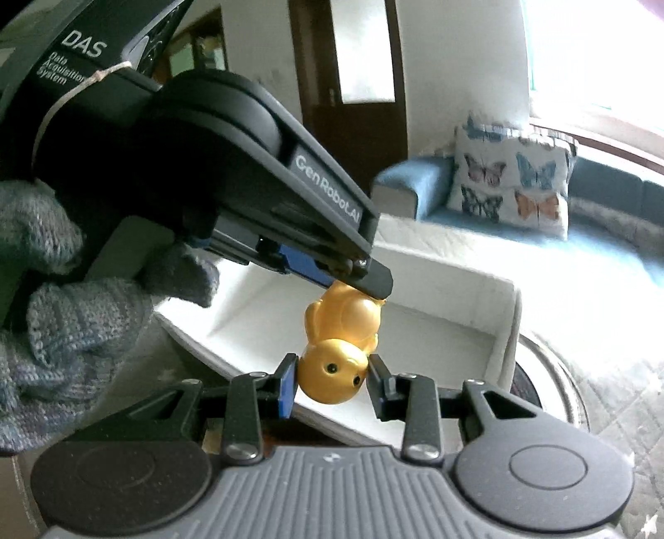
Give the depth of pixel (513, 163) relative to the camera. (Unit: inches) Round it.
Maybe 46 in.
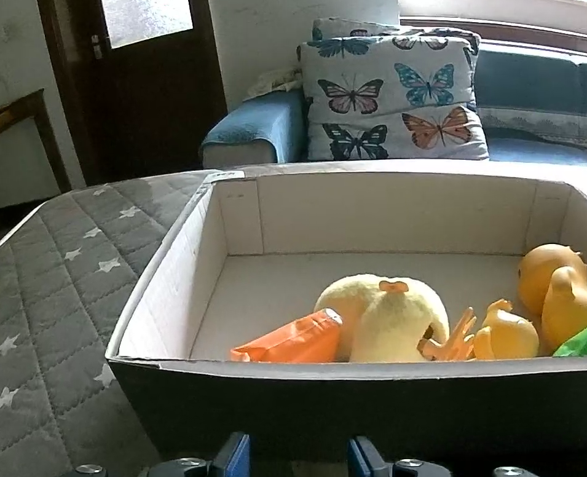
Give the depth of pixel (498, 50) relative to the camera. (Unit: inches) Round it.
Maybe 62 in.
